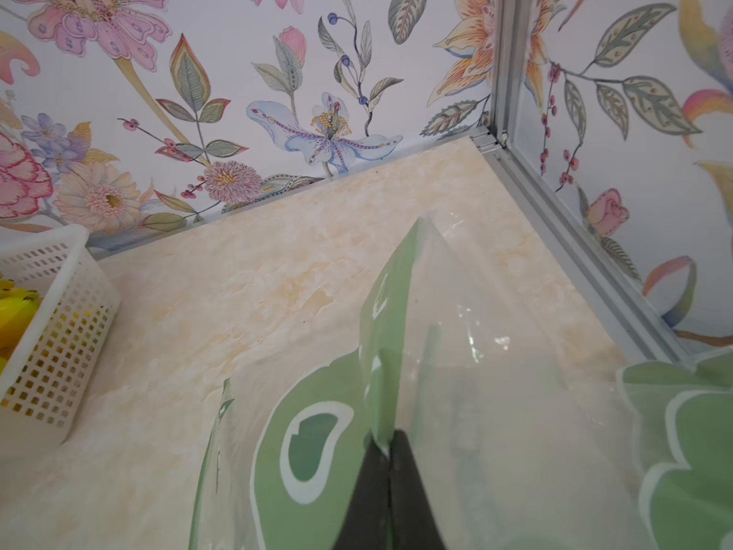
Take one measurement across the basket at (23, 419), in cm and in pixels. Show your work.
Real span ≈ 23.0 cm
Edge pixels: (30, 455), (42, 232)
Apparent span = sqrt((42 - 30)^2 + (455 - 232)^2) = 223 px
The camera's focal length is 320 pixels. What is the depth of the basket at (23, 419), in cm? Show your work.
Depth = focal length * real span / apparent span = 320 * 23.0 / 223 = 33.0 cm
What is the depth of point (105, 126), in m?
0.43
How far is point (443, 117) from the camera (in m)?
0.54
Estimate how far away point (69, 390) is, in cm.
35.8
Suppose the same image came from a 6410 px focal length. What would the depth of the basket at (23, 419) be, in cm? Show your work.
Depth = focal length * real span / apparent span = 6410 * 23.0 / 223 = 661.1 cm
